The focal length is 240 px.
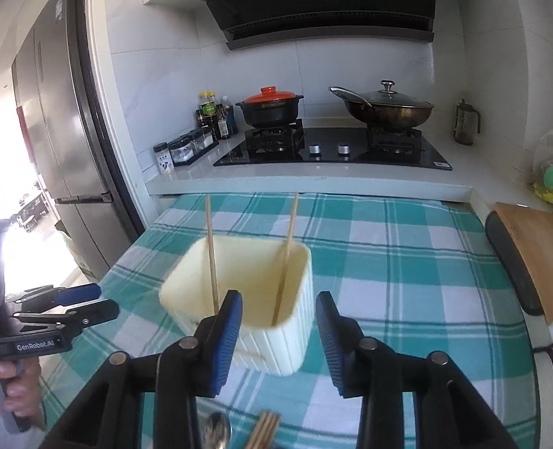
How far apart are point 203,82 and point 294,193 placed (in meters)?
0.854

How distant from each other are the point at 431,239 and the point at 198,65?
1.204 meters

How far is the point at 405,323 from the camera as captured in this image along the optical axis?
29.9cm

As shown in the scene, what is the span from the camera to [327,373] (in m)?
0.265

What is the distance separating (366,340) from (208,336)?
5.8 centimetres

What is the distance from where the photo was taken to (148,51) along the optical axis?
0.659 meters

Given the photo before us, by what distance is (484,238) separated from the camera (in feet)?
1.294

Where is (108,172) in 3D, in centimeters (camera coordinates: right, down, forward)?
(-58.5, -18.7, 69.3)

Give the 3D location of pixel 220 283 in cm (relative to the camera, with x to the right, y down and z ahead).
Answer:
(-7.7, 8.0, 32.1)

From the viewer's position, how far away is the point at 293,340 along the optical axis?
0.229 meters

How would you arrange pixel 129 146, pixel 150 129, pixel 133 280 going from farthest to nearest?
pixel 150 129 > pixel 129 146 > pixel 133 280

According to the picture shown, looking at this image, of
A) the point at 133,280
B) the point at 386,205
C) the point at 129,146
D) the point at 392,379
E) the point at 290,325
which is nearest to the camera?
the point at 392,379

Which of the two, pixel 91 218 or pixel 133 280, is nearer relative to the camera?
pixel 133 280

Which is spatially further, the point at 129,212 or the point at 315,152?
the point at 129,212

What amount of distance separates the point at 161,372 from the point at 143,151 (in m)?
0.882

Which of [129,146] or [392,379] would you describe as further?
[129,146]

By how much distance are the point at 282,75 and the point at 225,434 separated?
120.2 centimetres

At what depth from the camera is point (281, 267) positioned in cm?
29.8

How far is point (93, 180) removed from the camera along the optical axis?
779mm

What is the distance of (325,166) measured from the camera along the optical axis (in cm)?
64.8

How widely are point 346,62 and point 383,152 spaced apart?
0.511 meters

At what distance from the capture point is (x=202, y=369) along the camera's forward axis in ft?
0.219

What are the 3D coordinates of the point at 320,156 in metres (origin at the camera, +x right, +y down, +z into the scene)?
(0.129, -0.201, 0.695)
